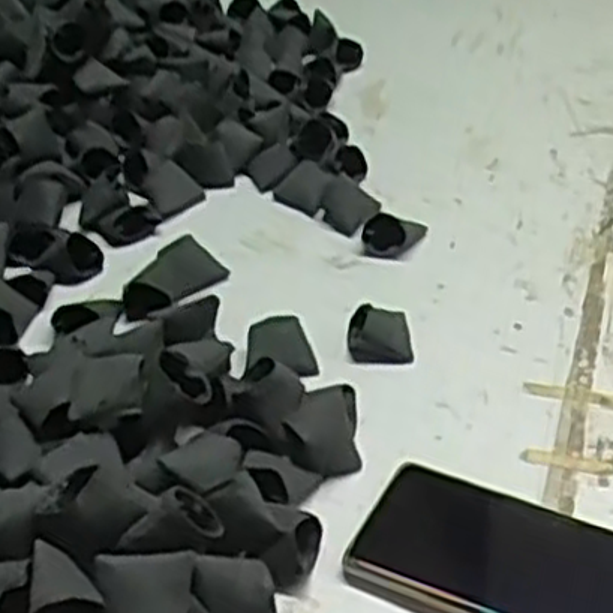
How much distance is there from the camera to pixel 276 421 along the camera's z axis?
0.575m

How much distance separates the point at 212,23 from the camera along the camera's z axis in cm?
98.8

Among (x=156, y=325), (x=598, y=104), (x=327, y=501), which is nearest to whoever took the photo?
(x=327, y=501)

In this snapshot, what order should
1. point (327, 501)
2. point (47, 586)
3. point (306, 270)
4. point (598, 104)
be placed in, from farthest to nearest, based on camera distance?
point (598, 104) > point (306, 270) > point (327, 501) > point (47, 586)

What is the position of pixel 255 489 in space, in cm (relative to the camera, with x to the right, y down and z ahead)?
(-2.5, 8.9, 51.5)

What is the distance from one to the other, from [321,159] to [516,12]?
321 mm

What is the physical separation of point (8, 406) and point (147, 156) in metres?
0.278

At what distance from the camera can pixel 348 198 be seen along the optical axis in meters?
0.769

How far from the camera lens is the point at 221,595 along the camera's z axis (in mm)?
484

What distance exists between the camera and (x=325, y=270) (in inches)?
28.51

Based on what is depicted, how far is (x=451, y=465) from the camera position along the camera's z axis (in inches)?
22.18

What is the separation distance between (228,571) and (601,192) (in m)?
0.441

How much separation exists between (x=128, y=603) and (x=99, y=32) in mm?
543

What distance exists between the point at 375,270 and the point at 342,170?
0.108 m

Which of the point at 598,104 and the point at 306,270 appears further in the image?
the point at 598,104

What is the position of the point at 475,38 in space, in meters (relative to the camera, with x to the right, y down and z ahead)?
(0.159, -0.252, 0.975)

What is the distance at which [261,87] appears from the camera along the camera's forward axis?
0.907 meters

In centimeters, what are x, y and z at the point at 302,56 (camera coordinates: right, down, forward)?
(-0.4, -22.4, 93.8)

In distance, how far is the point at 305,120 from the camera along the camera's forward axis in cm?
85.2

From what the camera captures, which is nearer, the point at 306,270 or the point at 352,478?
the point at 352,478

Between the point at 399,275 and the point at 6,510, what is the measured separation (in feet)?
1.039

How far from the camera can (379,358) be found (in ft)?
2.106

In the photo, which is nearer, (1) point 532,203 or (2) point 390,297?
(2) point 390,297
